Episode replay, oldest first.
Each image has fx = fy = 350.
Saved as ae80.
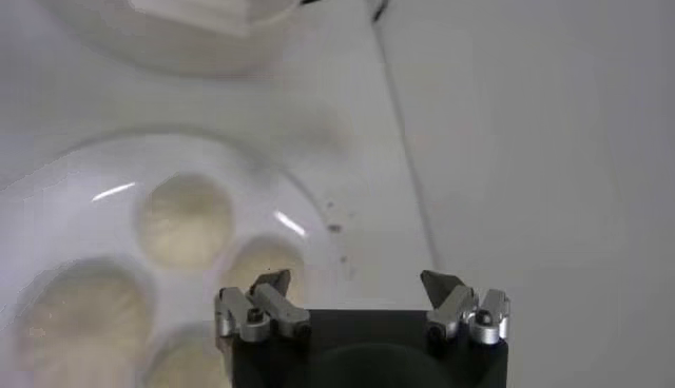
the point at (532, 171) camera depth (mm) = 389
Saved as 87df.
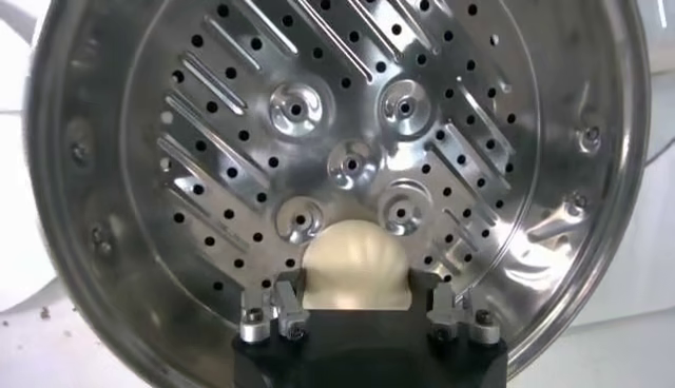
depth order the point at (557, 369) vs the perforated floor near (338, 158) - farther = point at (557, 369)
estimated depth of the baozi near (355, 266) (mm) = 228
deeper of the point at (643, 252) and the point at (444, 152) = point at (643, 252)
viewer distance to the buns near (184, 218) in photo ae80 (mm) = 324
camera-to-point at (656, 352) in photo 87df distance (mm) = 455
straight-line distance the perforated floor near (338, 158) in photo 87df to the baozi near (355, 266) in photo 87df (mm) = 72
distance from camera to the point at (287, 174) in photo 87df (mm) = 225
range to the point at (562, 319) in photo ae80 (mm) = 369
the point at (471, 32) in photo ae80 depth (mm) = 445
